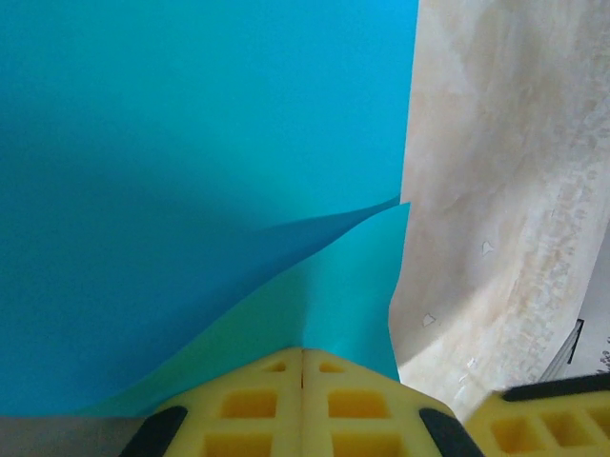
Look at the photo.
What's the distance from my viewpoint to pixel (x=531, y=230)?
22.1 cm
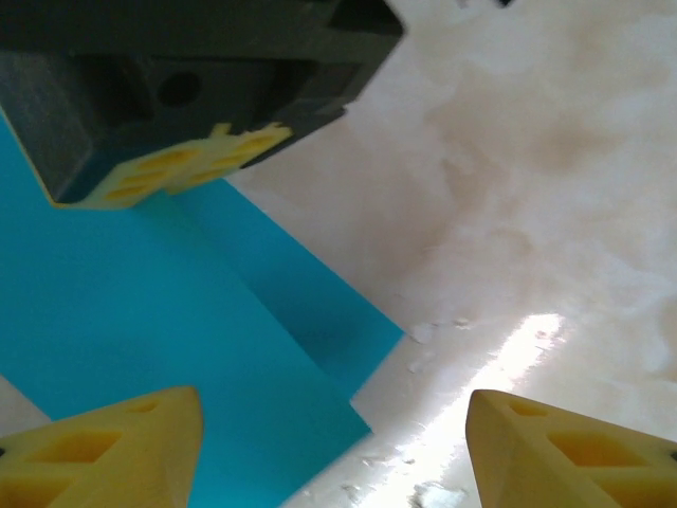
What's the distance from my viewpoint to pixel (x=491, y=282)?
14.5 cm
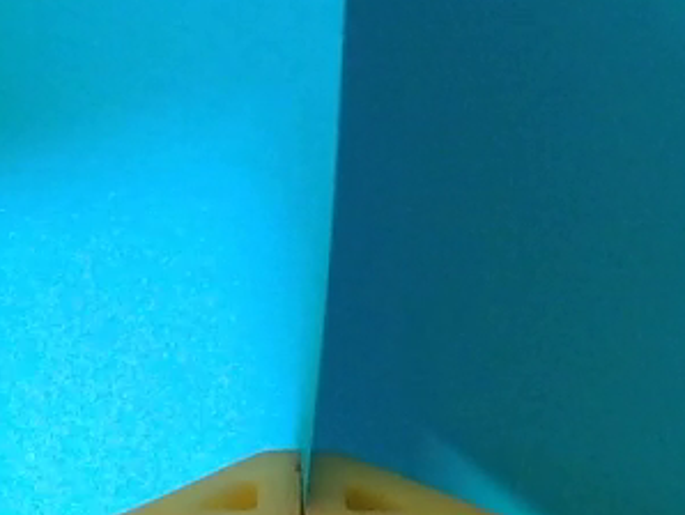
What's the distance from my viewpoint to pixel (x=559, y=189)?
8.4 cm
